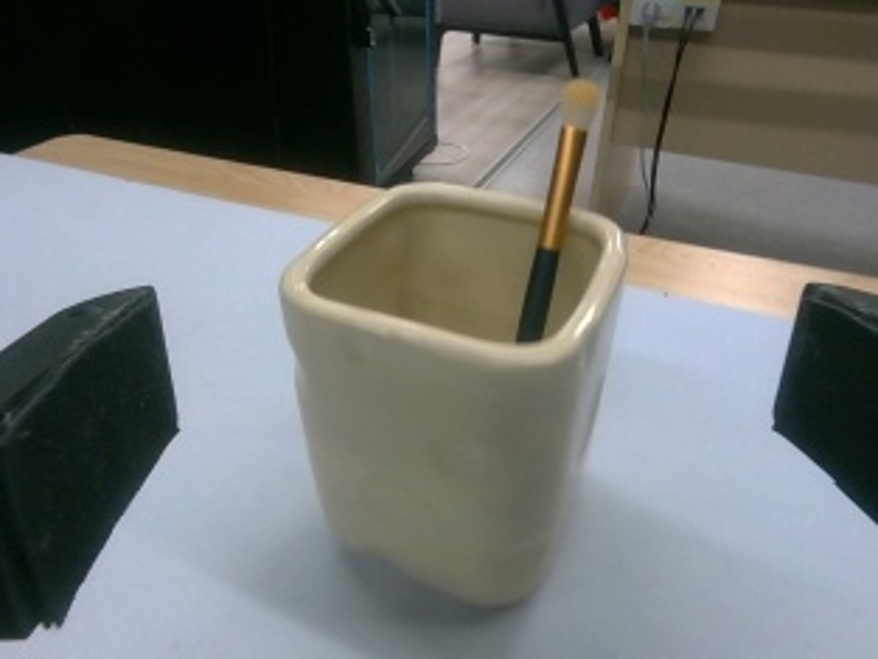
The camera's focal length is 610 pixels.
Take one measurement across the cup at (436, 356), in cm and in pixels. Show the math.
Actual size ≈ 12.4 cm
Opposite edges: (391, 563), (472, 193)
Size in pixels = sqrt((472 - 391)^2 + (563 - 193)^2) = 379 px
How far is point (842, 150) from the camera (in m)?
1.286
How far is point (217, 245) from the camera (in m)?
0.392
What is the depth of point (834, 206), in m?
1.959
